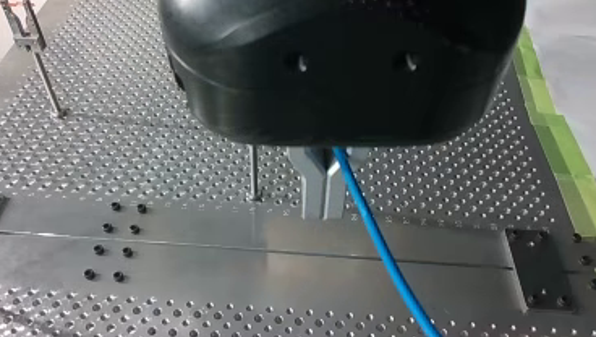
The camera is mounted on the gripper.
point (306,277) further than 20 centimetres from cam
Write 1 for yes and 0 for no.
1
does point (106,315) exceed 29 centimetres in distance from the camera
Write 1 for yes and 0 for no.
1
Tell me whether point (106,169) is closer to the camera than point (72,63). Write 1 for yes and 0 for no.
1
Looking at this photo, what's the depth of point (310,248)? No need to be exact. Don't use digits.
fifty-four centimetres
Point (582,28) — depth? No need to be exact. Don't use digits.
eighty-nine centimetres
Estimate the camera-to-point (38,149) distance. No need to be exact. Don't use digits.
sixty-three centimetres
